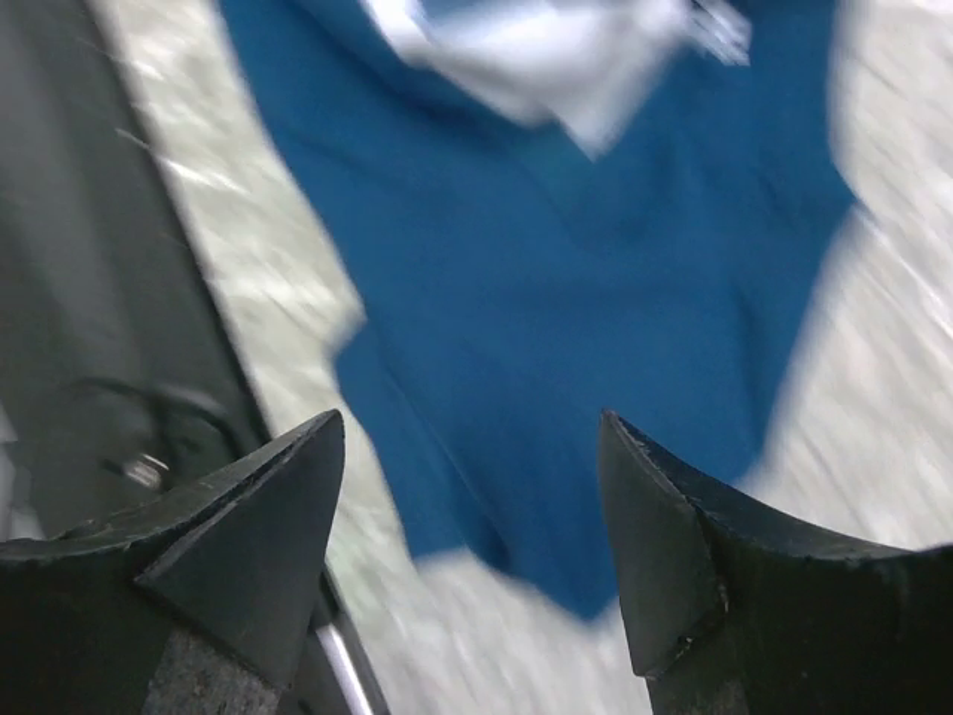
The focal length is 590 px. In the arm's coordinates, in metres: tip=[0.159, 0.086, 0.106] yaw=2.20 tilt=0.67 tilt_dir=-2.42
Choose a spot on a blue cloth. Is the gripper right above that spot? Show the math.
Blue cloth: pixel (544, 286)
Where the gripper would land: (494, 353)
Error right in the image ≈ 0.020 m
Error up in the image ≈ 0.027 m
Image right, in the arm's axes = (cos(yaw), sin(yaw)) = (cos(2.20), sin(2.20)) = (-0.589, 0.808)
Image up, in the arm's axes = (-sin(yaw), cos(yaw)) = (-0.808, -0.589)
Move = error right * image right + error up * image up = 0.020 * (-0.589, 0.808) + 0.027 * (-0.808, -0.589) = (-0.034, 0.000) m
New position = tip + move = (0.159, 0.086) + (-0.034, 0.000) = (0.125, 0.086) m
Length of the move = sqrt((-0.034)^2 + 0.000^2) = 0.034 m
Lined up (within 0.02 m)? 0.034 >= 0.02, so no
